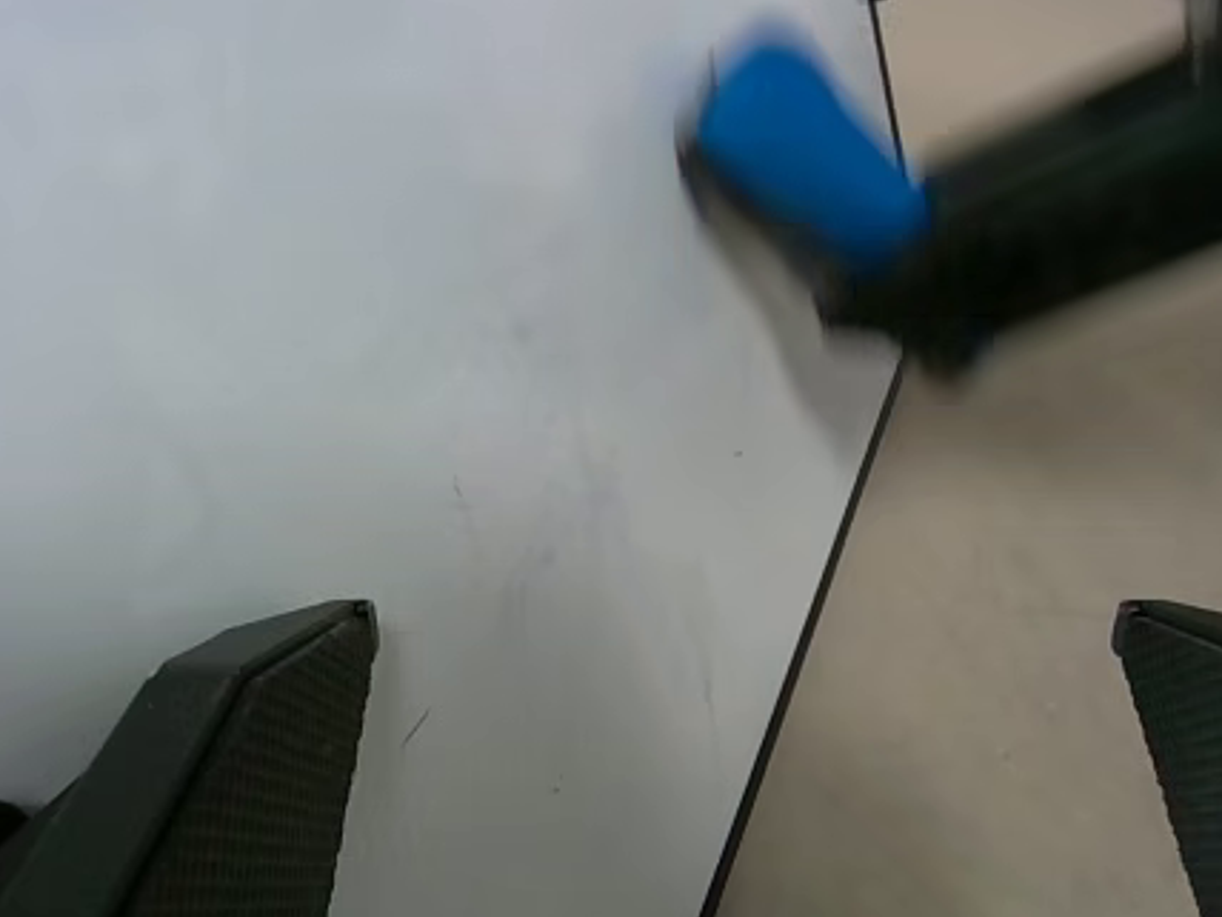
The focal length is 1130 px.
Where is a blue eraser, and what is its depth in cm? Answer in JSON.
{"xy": [803, 158], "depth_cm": 16.6}
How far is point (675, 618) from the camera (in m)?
0.166
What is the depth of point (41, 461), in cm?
7.9
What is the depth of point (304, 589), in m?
0.100
